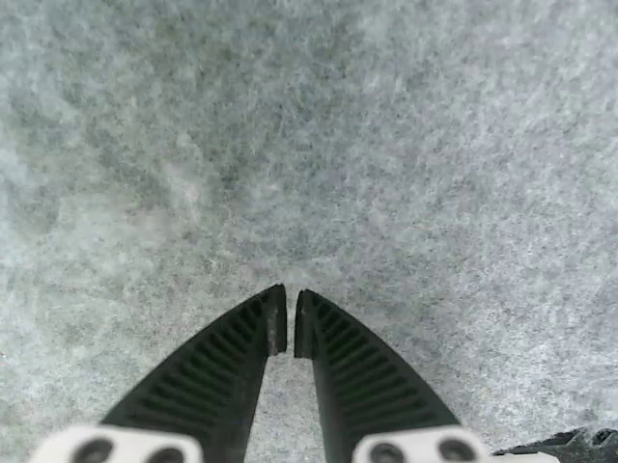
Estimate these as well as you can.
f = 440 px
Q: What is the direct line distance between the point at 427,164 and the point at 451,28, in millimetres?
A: I'd say 40 mm.
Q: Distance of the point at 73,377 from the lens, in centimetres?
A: 19.3 cm from the camera.
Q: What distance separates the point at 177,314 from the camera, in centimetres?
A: It's roughly 17.3 cm from the lens.
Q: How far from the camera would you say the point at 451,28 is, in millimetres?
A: The depth is 123 mm.
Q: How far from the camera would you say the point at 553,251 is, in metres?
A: About 0.152 m.
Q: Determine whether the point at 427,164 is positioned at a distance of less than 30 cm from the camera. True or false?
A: True.
